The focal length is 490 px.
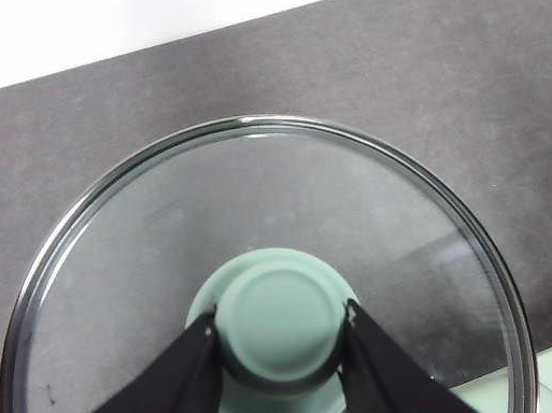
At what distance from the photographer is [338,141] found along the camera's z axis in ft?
0.575

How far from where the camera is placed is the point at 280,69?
0.463 metres

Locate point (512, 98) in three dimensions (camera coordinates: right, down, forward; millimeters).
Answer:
(218, -100, 450)

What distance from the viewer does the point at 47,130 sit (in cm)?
43.6

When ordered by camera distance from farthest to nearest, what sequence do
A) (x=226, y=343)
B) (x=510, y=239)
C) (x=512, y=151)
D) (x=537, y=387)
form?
(x=512, y=151) → (x=510, y=239) → (x=537, y=387) → (x=226, y=343)

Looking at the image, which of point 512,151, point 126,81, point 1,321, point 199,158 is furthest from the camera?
point 126,81

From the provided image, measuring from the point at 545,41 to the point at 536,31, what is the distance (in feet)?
0.045

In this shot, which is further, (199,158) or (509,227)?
(509,227)

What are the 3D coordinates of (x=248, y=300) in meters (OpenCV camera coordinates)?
(-0.006, 0.021, 0.109)

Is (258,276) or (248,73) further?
(248,73)

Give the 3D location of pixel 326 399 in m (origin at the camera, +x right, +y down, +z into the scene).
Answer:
(0.012, 0.045, 0.116)

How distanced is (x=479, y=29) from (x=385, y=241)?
0.255m

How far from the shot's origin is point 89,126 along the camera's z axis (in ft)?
1.434

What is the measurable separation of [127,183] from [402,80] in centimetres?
35.6

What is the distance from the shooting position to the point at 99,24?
43.8cm

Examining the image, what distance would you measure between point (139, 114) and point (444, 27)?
30.9 cm

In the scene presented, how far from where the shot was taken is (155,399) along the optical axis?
0.080 metres

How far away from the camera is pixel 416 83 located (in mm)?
457

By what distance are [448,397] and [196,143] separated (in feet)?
0.395

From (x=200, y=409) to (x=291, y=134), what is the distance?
0.105 metres

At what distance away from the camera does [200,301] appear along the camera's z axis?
0.123 m

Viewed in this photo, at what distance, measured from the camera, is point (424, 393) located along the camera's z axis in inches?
3.13

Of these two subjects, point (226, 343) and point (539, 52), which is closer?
point (226, 343)
